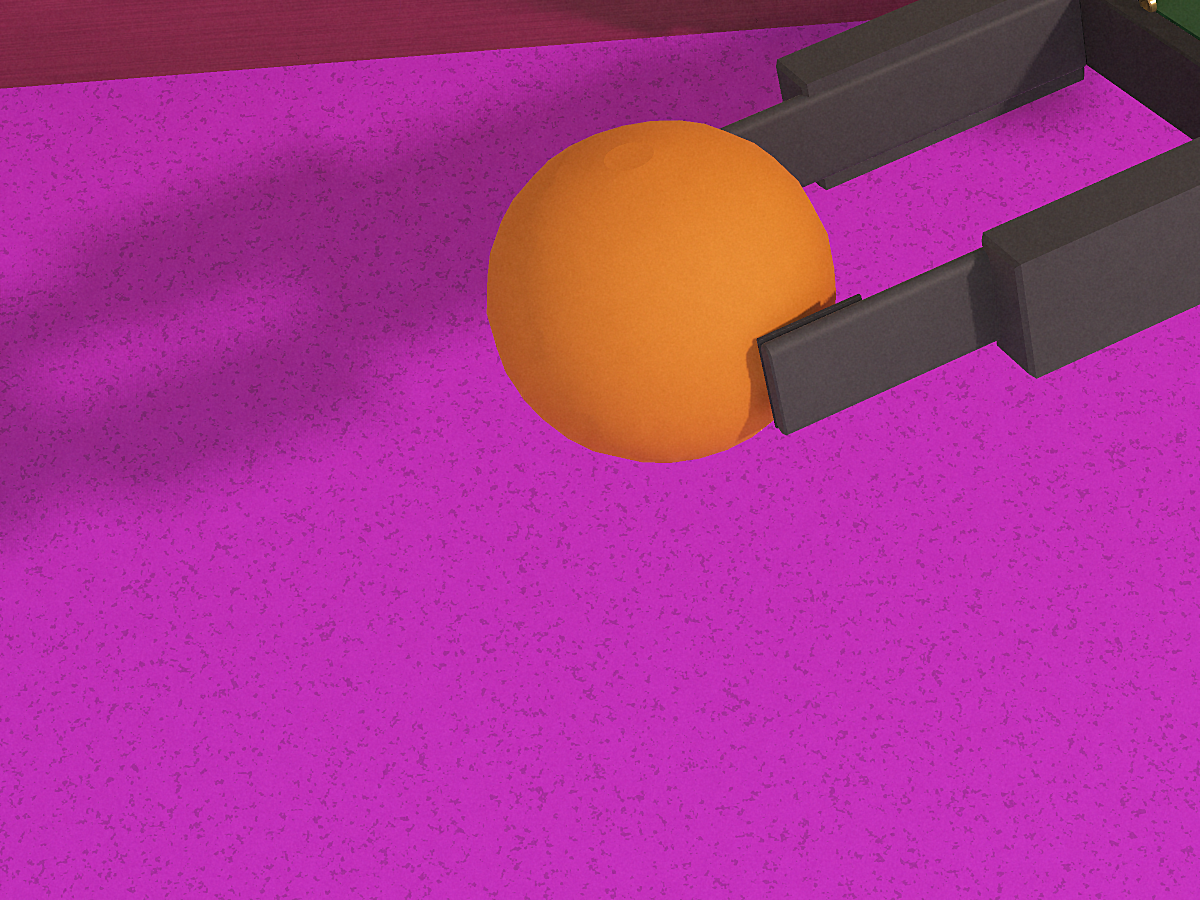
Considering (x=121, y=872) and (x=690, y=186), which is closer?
(x=690, y=186)

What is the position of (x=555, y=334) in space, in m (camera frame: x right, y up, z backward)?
(-0.009, 0.022, -0.515)

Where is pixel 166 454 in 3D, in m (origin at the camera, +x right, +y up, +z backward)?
(-0.131, -0.001, -0.810)

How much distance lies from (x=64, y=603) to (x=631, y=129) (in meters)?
0.320

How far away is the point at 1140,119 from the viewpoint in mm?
869

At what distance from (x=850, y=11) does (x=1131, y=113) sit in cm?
9.8

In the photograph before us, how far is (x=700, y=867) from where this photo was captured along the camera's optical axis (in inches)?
29.27

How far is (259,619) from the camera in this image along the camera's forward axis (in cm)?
78.2

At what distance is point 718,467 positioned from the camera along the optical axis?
806mm

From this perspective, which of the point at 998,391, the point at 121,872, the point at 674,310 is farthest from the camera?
the point at 998,391

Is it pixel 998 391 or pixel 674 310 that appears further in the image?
pixel 998 391

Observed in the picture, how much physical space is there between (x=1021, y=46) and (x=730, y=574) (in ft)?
0.782

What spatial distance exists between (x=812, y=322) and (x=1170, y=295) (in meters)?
0.074

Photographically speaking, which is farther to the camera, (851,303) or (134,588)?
(134,588)

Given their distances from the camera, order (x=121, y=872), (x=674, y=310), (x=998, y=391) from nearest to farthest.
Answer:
(x=674, y=310), (x=121, y=872), (x=998, y=391)

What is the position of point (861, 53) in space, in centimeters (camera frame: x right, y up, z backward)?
(5.7, 8.6, -58.2)

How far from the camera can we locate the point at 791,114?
0.578 meters

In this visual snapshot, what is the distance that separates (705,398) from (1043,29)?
13.9cm

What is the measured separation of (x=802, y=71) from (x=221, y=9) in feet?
1.064

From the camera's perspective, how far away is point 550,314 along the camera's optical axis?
0.515 m

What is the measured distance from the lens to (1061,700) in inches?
30.22

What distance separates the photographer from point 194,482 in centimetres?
80.5

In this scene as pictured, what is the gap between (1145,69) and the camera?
579 mm
